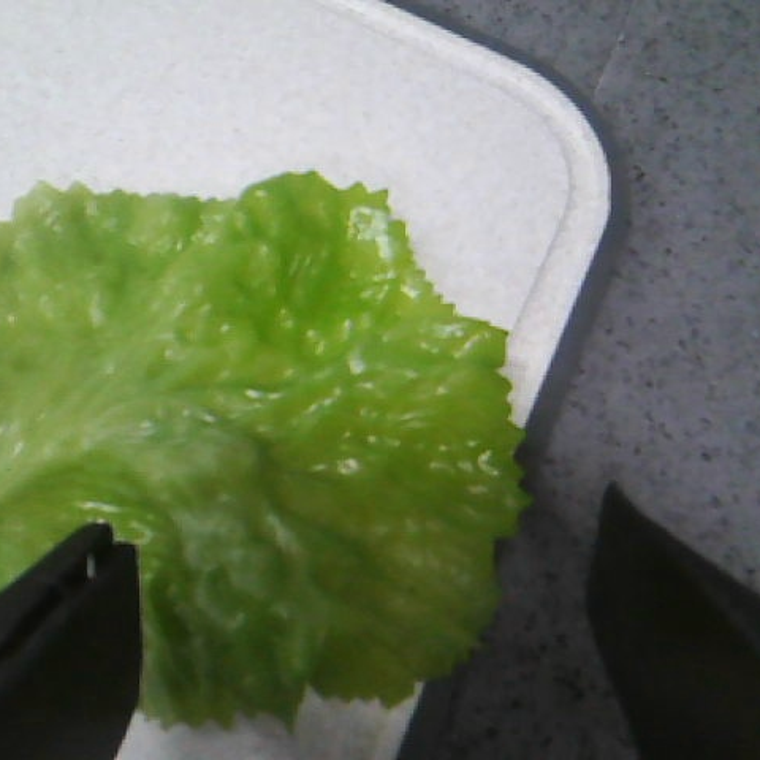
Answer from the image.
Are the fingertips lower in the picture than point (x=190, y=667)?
no

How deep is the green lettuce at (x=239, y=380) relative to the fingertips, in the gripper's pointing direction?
0.034 m

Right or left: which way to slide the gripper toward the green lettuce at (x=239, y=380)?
left

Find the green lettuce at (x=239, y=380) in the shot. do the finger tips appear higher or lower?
lower

